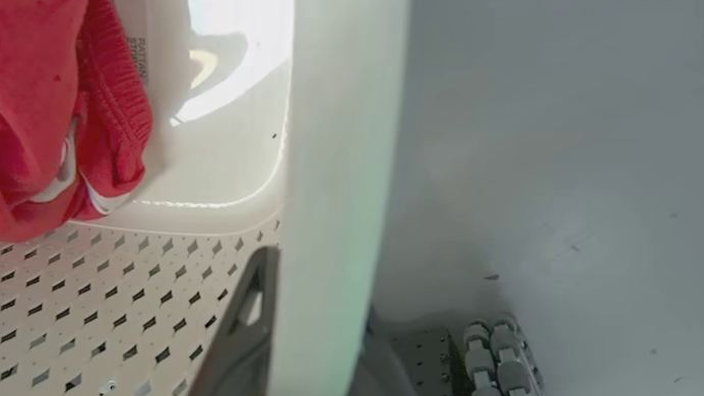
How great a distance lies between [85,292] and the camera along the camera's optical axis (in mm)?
206

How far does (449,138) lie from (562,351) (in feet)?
0.763

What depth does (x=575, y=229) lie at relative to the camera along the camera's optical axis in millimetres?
446

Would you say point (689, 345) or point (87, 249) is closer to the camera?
point (87, 249)

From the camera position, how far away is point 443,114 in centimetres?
42.6

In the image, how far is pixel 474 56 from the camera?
0.408 meters

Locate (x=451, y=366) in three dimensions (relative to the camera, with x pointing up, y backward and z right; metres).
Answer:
(-0.141, -0.425, 0.082)

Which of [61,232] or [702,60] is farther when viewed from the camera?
[702,60]

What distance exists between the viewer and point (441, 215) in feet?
1.494

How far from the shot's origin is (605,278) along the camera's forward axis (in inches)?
17.98

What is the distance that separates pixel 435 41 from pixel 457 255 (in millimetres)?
186

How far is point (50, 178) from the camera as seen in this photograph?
0.184 metres

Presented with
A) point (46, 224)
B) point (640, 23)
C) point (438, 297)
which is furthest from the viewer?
point (438, 297)

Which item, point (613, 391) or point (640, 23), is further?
point (613, 391)

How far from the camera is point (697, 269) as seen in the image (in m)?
0.444

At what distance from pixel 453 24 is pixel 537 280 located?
0.763ft

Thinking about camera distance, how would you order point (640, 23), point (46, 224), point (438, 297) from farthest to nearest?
point (438, 297), point (640, 23), point (46, 224)

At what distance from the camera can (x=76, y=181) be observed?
0.702 ft

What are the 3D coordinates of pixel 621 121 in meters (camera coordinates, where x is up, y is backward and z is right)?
(0.058, -0.412, 0.204)

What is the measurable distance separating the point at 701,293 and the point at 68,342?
48.8cm

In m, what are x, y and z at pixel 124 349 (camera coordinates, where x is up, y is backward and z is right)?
(-0.059, -0.182, -0.088)

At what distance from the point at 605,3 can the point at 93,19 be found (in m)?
0.345

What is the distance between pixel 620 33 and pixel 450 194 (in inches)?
6.63
